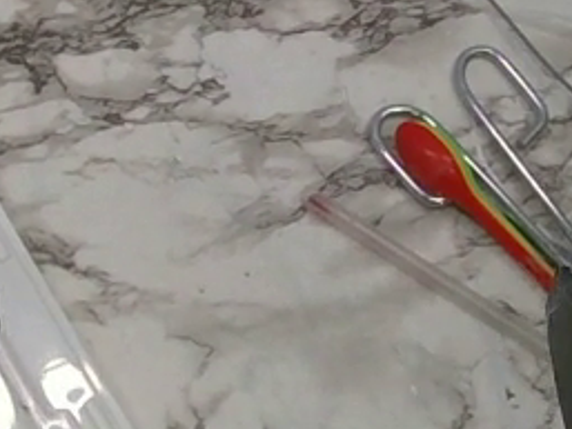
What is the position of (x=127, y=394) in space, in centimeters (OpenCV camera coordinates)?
(-5.7, 6.5, 35.3)

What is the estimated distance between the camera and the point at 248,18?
404 mm

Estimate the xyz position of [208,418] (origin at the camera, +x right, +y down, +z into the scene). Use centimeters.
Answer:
(-2.8, 7.4, 35.6)

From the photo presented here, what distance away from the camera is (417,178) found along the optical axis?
392 mm

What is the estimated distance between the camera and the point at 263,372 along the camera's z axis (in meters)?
0.364

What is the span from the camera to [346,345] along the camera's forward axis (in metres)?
0.372

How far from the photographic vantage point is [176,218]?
1.228ft

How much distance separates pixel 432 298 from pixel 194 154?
4.35 inches

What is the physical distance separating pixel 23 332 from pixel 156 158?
0.085 meters

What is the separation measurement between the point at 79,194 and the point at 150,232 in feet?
0.101

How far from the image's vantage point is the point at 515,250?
39.0cm

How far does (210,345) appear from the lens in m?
0.363

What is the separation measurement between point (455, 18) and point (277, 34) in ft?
0.268

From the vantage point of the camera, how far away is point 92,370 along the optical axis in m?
0.343

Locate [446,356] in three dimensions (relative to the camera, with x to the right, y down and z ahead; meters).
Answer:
(0.063, 0.056, 0.378)

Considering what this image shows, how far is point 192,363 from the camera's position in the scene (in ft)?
1.182
